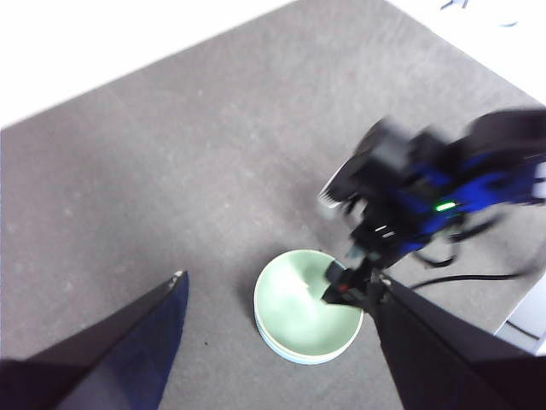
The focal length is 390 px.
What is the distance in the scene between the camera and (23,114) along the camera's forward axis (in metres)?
0.698

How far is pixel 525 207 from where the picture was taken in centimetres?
69.1

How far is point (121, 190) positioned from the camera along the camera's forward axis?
0.642 m

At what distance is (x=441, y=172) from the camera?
1.125 ft

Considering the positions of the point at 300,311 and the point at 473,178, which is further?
the point at 300,311

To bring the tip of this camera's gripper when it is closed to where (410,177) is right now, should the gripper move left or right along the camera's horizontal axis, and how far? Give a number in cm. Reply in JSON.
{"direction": "right", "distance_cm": 11.7}

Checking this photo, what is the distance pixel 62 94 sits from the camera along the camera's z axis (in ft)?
2.377

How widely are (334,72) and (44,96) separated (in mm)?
571

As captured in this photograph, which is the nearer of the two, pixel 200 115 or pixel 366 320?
pixel 366 320

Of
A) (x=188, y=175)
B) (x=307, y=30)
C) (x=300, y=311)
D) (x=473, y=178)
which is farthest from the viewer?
(x=307, y=30)

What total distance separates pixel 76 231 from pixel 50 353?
57.9cm

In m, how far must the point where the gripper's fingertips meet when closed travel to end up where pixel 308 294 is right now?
0.442

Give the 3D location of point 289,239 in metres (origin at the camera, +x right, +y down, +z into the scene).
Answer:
(0.016, 0.055, 0.618)

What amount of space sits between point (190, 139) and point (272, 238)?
25.1cm

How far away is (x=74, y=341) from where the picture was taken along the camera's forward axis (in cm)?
8.4

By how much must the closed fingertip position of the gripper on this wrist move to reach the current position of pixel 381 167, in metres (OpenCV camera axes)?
(0.091, -0.060, 0.212)

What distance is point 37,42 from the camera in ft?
2.049

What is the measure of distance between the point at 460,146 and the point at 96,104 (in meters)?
0.659

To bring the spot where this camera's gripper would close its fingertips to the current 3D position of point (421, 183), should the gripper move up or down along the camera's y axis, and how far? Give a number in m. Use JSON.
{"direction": "up", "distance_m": 0.047}

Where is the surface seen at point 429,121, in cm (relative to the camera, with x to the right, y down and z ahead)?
(30.5, -17.0, 79.0)

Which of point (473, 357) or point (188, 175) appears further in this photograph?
point (188, 175)

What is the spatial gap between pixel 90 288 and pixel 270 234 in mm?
271

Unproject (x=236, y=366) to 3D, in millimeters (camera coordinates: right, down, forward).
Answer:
(-56, 209, 507)

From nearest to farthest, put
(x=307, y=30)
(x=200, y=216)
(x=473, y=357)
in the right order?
1. (x=473, y=357)
2. (x=200, y=216)
3. (x=307, y=30)

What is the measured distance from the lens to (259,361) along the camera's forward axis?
0.513 metres

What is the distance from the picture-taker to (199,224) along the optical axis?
24.44 inches

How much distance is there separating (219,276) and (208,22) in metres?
0.575
